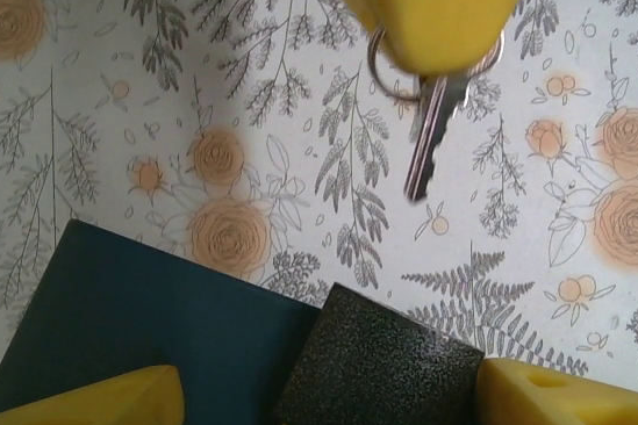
to point at the dark blue box at <121, 310> how must the gripper move in left right and up down
Round it.
Left by 5 cm, up by 1 cm.
sideways offset the black padlock at <382, 384> vs gripper
Round it.
Right by 1 cm.
Quick check: fingertips to the dark blue box at <121, 310>, along the approach axis, how far? Round it.
1 cm.
